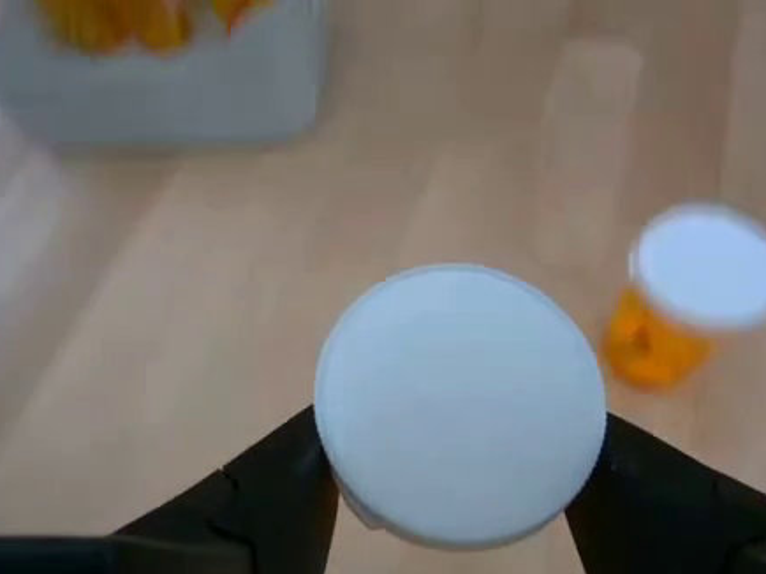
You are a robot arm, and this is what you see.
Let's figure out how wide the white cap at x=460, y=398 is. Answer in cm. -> about 4.4 centimetres
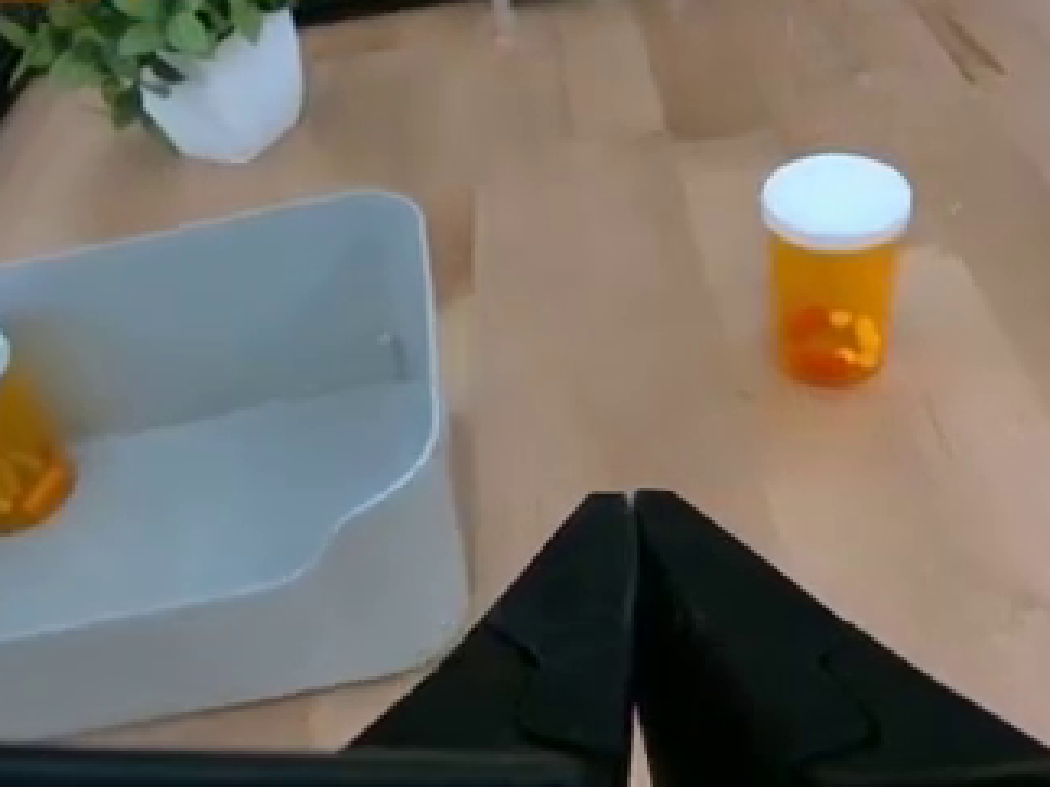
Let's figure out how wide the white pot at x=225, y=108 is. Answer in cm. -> about 7.5 centimetres
